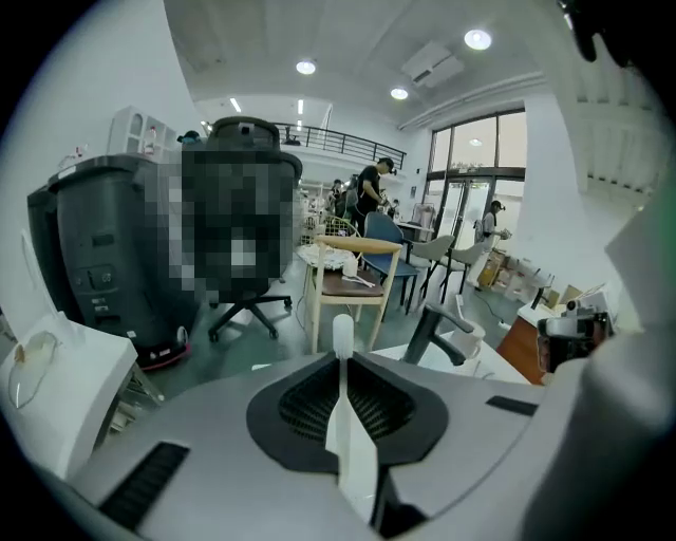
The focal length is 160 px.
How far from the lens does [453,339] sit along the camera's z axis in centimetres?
38.7

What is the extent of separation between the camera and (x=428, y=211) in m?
4.474

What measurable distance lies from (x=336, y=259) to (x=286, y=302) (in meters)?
0.563

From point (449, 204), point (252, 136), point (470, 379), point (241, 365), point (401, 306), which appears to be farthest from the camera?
point (449, 204)

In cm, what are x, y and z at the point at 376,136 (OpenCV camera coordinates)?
(129.9, -491.0, 462.0)

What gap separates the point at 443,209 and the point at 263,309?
17.943 feet

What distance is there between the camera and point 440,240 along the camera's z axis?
49.35 inches

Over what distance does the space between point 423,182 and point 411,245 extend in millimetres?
5107

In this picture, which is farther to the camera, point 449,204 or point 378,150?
point 378,150

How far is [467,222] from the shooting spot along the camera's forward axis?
11.751 feet

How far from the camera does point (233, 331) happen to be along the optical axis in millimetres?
913

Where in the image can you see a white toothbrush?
(343, 340)

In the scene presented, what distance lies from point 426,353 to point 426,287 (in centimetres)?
153.8

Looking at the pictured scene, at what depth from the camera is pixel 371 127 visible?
4415mm

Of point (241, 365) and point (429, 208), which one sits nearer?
point (241, 365)

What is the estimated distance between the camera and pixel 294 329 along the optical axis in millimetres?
1046

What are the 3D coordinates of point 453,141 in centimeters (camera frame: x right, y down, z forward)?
(353.8, -414.8, 348.8)

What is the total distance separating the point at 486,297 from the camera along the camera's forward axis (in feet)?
6.315
